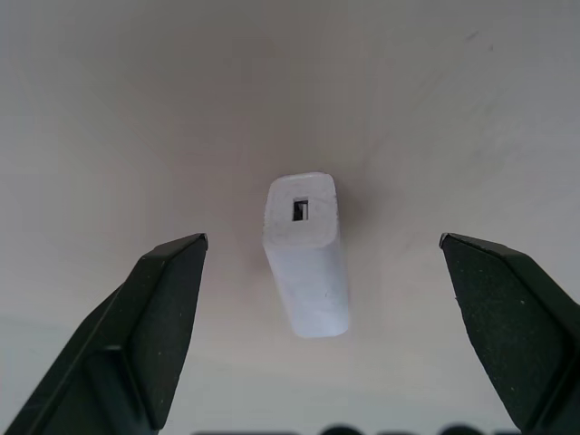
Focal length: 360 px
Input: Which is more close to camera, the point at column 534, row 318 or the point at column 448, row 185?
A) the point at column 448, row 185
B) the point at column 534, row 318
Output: B
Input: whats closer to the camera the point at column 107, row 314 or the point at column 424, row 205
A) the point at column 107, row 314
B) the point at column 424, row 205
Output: A
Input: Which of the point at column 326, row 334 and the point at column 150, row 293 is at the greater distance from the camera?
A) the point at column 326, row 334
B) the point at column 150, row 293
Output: A
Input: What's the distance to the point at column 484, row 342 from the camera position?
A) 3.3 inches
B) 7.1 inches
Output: A
